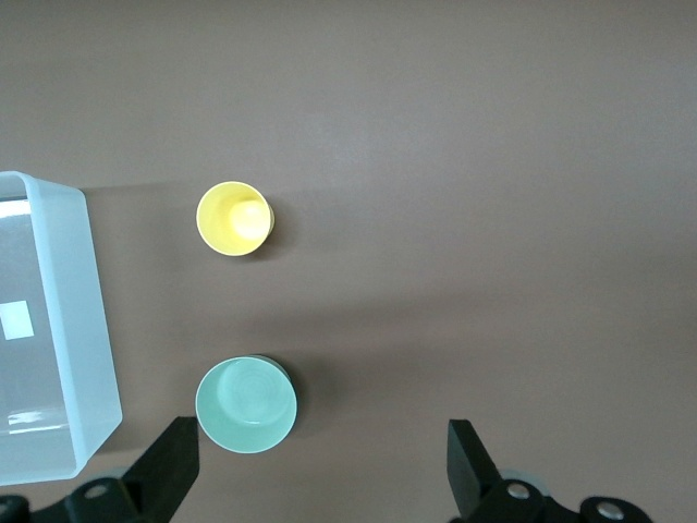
From this vantage point, how far off is point <529, 452>?
55.7 centimetres
If I drew a straight line from point <529, 452> to point <379, 367>, how long would it be?
23.3 centimetres
depth of point <379, 367>
54.2 centimetres
What's the distance to point <231, 216> from the camera position?
51.5 centimetres
How far does the camera sit from point <424, 262>?
52.8 centimetres
